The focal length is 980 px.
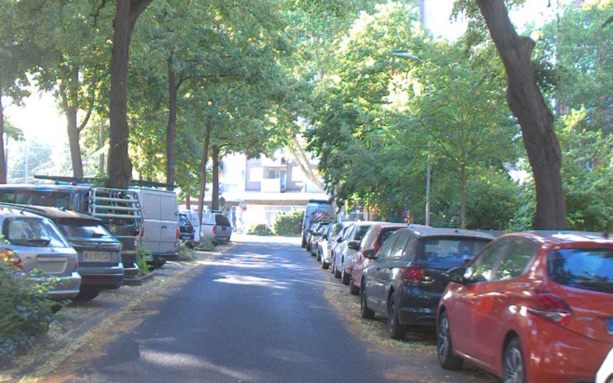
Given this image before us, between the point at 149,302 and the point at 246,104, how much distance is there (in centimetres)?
2696

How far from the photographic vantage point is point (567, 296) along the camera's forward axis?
7.64 metres

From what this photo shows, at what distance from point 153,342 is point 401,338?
10.6 ft

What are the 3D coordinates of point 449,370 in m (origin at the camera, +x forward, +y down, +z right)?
(10.37, 1.79, 1.50)

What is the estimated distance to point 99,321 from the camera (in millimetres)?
13861

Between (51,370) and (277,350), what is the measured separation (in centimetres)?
282

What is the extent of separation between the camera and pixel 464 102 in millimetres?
32292

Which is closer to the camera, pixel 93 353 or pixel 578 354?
pixel 578 354

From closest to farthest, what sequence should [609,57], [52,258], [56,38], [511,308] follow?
[511,308] < [52,258] < [56,38] < [609,57]

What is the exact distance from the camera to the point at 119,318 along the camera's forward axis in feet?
47.7

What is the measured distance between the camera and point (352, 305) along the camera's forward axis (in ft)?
57.5

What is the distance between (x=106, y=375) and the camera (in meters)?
9.28

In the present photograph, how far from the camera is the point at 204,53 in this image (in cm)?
3762

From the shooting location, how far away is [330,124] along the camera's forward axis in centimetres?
5396

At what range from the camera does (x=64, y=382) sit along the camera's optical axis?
8835 mm

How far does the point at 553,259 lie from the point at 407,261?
4926 mm

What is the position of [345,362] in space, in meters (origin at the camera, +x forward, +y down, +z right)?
(10.55, 1.75, 0.42)

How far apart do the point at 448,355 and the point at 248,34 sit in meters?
28.7

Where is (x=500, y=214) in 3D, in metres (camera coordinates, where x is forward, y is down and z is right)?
(42.02, 0.95, 8.16)

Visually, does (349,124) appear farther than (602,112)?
No

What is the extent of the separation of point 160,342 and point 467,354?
3.92 metres

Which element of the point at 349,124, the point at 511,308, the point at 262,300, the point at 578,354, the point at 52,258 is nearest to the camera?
the point at 578,354
